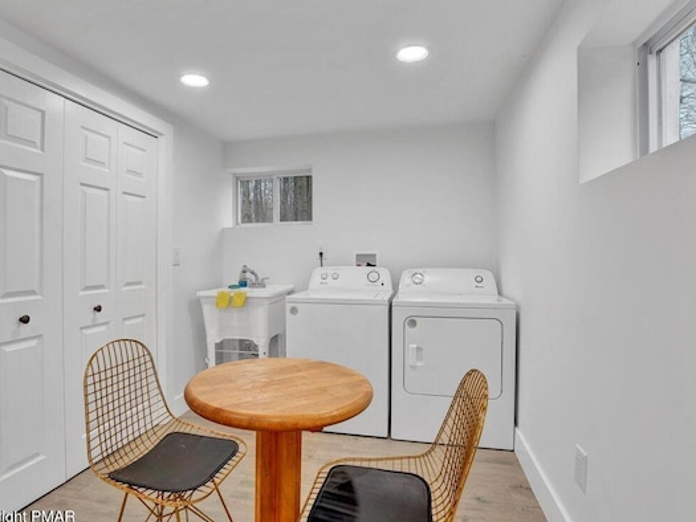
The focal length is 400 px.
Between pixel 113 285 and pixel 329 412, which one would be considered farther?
pixel 113 285

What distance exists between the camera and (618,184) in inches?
48.5

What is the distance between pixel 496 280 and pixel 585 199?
1.64 m

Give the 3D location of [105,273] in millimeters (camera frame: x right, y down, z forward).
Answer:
(-1364, 70, 2187)

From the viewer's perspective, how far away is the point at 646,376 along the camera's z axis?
1090mm

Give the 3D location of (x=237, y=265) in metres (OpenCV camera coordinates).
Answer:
(-0.98, 0.04, 3.50)

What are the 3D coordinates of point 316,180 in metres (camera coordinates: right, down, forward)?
(-0.27, -0.67, 3.35)

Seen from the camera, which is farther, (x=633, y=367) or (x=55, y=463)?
(x=55, y=463)

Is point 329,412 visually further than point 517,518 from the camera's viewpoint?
No

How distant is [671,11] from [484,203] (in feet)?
6.24

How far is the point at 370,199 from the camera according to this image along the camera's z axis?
3273mm

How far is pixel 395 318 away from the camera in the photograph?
8.37ft

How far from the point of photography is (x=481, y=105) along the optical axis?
2736 mm

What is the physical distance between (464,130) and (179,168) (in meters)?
2.16

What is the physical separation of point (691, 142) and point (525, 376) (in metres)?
1.63

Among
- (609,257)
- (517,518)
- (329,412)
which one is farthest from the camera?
(517,518)

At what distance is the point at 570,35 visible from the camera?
1.56 m

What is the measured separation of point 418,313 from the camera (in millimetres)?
2515

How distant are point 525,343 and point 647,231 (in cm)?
131

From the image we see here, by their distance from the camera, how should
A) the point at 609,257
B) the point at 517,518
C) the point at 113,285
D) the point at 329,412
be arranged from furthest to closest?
1. the point at 113,285
2. the point at 517,518
3. the point at 609,257
4. the point at 329,412

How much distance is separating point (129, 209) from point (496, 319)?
90.4 inches

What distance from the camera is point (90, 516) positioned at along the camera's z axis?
172 centimetres

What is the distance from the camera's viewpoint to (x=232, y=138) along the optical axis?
3393 millimetres
